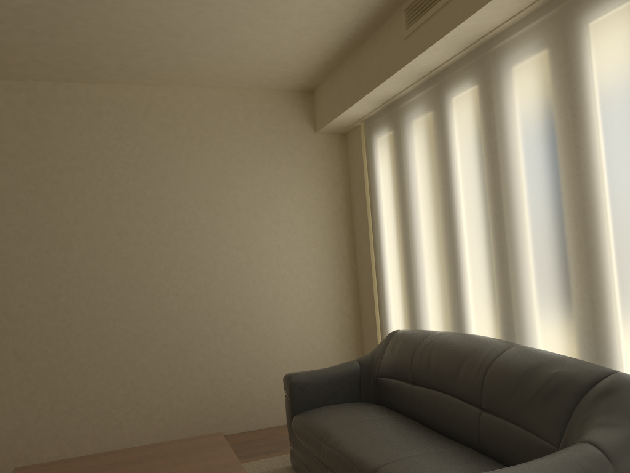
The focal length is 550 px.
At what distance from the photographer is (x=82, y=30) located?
11.5 feet

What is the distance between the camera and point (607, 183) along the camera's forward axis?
241 cm

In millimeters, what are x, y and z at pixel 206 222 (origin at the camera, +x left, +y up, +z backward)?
(936, 125, -4703)

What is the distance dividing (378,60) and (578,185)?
1787 millimetres

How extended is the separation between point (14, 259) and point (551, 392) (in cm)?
385

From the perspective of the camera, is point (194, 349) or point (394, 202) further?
point (194, 349)

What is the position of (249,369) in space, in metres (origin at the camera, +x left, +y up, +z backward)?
(0.57, -1.16, -4.73)

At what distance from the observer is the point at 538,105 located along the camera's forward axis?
110 inches

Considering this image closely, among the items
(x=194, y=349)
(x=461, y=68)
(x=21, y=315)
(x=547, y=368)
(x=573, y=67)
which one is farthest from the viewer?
(x=194, y=349)

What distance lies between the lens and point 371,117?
4595 millimetres

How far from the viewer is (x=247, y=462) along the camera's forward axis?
12.9ft

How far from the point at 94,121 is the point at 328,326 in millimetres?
2671

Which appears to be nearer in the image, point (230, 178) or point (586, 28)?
point (586, 28)

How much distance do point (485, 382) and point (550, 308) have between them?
0.52m

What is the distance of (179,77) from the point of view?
14.8ft

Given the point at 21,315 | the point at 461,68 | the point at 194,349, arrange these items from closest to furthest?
the point at 461,68, the point at 21,315, the point at 194,349

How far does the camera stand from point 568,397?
2237 mm

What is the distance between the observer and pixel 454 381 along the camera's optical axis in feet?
9.47

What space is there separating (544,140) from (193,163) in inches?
116

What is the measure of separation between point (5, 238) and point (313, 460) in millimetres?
2866

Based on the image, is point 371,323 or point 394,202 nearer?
point 394,202

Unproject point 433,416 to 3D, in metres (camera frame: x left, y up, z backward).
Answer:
(-0.66, -1.00, -3.05)

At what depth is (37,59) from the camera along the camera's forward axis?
3.92m
